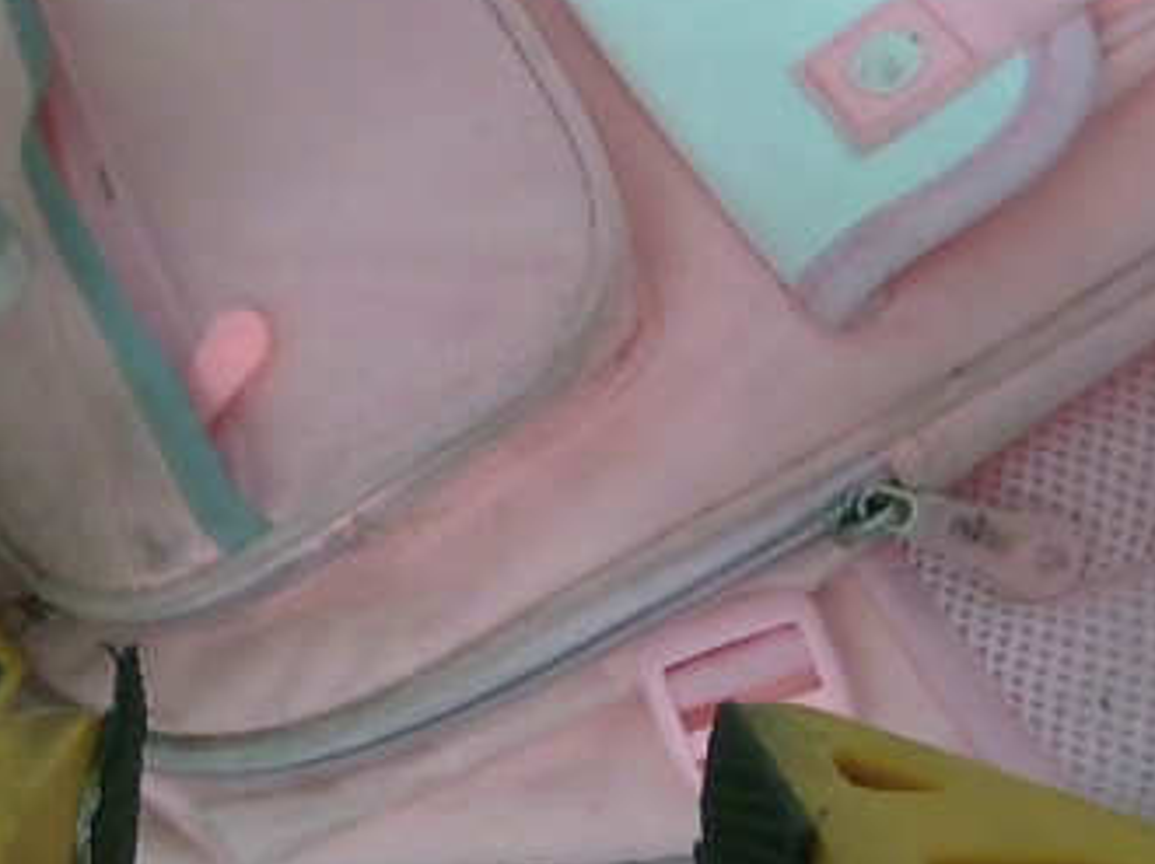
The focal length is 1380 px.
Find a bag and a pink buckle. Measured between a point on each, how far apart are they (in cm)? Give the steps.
Bag: pixel (736, 89), depth ≈ 25.4 cm
Pink buckle: pixel (757, 648), depth ≈ 23.9 cm
Gap across the image ≈ 9.9 cm
Depth gap = 25.4 − 23.9 = 1.5 cm
Total distance = √(gap across the image² + depth gap²) = √(9.9² + 1.5²) = 10.0 cm
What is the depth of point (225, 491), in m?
0.253
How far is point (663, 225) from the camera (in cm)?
25.5
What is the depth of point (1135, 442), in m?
0.233
